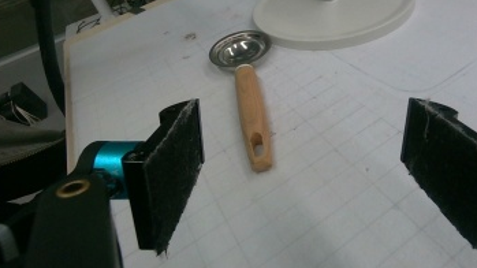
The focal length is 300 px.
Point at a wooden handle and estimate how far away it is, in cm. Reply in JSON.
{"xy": [250, 103], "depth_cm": 25.9}
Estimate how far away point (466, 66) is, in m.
0.26
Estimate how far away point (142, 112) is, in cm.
31.3
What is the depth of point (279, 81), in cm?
30.2
